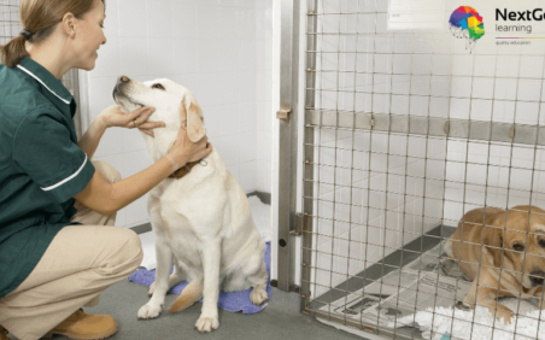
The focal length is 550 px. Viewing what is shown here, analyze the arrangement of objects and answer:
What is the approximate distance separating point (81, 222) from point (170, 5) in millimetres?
1930

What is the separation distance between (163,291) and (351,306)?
2.85ft

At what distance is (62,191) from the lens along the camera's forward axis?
1.79 m

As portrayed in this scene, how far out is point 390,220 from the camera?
313 cm

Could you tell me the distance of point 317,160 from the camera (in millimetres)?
2530

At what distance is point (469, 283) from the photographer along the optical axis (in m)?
2.91

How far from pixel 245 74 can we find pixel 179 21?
2.54 ft

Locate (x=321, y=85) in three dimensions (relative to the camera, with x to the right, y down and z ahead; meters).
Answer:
(0.22, -0.38, 2.49)

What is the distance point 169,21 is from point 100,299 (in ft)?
6.33

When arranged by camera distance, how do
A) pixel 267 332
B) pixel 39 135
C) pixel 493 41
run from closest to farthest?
pixel 39 135 < pixel 267 332 < pixel 493 41

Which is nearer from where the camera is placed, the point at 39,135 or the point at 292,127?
the point at 39,135

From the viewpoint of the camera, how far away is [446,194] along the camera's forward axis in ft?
12.4

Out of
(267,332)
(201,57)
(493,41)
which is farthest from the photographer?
(201,57)

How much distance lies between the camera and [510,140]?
199 centimetres

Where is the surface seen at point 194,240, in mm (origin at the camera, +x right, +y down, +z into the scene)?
(-338, 306, 2362)

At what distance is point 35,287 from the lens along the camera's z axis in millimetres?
1902

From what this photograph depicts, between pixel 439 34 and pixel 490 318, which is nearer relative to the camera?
pixel 490 318

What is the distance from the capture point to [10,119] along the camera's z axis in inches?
67.8

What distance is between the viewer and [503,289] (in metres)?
2.45

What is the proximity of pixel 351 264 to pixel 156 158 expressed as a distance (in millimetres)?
1160

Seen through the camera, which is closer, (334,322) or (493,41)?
(334,322)

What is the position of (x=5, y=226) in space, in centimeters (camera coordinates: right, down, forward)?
(-93, 19, 186)

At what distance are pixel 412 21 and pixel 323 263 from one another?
120cm
